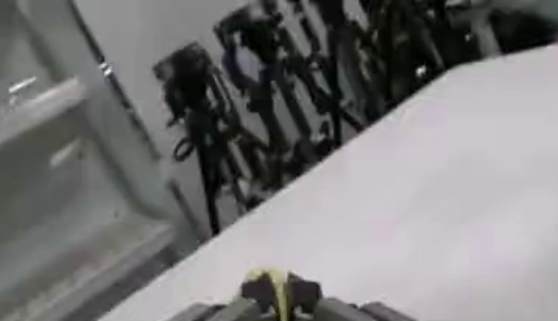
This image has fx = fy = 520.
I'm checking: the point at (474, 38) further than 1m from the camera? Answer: yes
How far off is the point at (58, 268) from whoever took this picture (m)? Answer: 1.23m
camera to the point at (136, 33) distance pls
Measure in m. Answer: 1.64m
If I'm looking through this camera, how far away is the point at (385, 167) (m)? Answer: 0.63m
